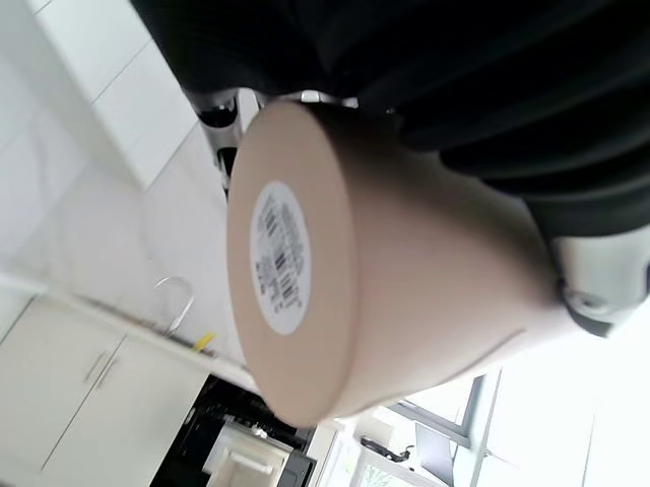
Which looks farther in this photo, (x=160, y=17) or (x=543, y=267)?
(x=543, y=267)

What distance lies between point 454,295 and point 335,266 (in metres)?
0.030

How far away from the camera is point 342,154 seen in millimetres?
66

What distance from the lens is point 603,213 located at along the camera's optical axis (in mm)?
62

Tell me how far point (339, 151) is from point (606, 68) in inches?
1.68

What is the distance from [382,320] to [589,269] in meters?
0.050

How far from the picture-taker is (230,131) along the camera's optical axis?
11.0cm

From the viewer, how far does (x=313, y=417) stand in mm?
78

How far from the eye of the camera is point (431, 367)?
0.258ft

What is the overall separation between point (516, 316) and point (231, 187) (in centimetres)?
9.6

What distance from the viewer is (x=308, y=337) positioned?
0.077 meters

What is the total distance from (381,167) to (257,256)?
46mm

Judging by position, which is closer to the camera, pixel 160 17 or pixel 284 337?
pixel 160 17

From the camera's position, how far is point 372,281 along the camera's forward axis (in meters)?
0.065

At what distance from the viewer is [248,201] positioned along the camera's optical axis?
0.321 feet

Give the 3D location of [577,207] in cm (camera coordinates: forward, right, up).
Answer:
(6.3, 4.9, 1.1)

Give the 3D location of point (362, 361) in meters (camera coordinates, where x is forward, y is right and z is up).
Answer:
(0.068, 0.006, -0.021)

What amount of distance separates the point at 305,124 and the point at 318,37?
17mm

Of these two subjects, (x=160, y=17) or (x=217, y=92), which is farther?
(x=217, y=92)

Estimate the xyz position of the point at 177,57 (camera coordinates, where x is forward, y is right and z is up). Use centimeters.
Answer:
(7.4, -3.6, 4.8)

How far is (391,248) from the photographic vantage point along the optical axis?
0.065 metres
